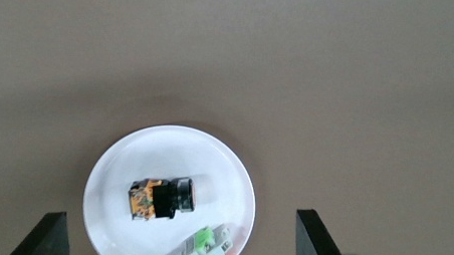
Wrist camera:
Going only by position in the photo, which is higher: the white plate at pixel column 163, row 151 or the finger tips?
The white plate at pixel column 163, row 151.
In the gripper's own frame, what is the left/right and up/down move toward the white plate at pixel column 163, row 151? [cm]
left 3.5, down 5.1
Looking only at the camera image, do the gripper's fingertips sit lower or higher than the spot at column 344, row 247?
Higher.
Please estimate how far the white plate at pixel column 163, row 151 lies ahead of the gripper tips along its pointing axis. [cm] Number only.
25.7
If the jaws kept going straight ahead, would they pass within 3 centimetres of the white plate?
Nope.
